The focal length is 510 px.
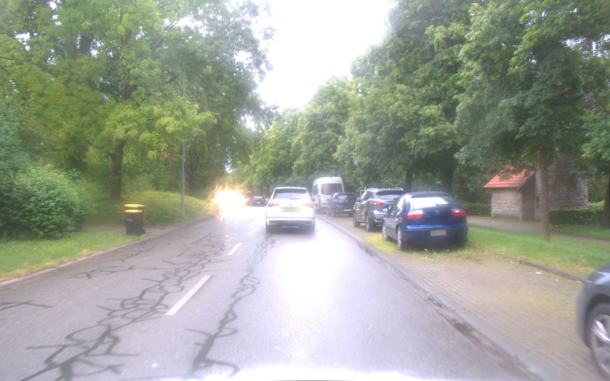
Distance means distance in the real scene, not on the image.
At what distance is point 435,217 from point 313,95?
5290cm

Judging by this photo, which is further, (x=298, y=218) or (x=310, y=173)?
(x=310, y=173)

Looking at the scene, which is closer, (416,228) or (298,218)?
(416,228)

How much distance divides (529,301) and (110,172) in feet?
84.3

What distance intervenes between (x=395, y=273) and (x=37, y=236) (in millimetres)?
10396

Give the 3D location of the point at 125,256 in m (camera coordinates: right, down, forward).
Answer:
(-4.54, 1.61, 12.58)

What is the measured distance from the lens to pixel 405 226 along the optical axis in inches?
494

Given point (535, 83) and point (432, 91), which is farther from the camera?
point (432, 91)

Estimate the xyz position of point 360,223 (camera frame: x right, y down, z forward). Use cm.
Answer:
(214, 144, 2189)

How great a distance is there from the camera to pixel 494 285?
316 inches

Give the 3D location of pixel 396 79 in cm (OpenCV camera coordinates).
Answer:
(470, -554, 2772)

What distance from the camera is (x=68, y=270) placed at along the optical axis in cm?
1045

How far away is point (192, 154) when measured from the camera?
43.0 m

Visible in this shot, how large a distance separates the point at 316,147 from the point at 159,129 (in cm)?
3994

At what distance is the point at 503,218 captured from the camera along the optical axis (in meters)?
40.9

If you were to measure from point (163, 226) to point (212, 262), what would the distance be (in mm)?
13388

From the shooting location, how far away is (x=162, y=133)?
21.6 m

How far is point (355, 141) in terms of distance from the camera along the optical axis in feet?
96.7

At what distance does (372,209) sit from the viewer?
19221mm

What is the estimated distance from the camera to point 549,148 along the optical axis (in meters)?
20.0

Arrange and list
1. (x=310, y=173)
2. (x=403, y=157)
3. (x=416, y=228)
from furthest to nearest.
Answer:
(x=310, y=173) → (x=403, y=157) → (x=416, y=228)

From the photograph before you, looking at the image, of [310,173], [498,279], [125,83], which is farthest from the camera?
[310,173]

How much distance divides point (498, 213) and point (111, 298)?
130 ft
